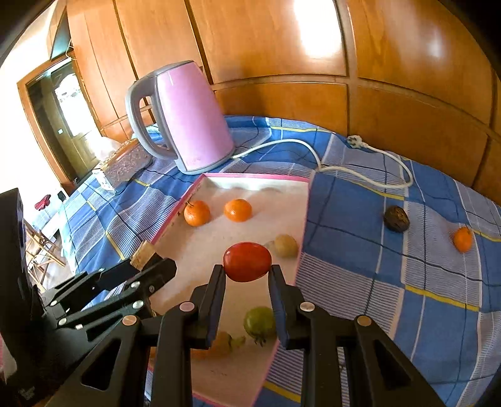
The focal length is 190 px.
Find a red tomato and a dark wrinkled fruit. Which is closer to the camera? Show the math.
Red tomato: pixel (247, 261), depth: about 11.5 cm
Dark wrinkled fruit: pixel (396, 218), depth: about 20.7 cm
Comparison: 11.5 < 20.7
Closer: red tomato
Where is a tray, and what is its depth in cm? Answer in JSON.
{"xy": [250, 176], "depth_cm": 30.6}
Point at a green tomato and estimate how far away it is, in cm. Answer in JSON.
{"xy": [259, 322], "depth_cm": 14.9}
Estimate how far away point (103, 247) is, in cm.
29.6
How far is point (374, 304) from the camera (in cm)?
16.0
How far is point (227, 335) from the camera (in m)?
0.150
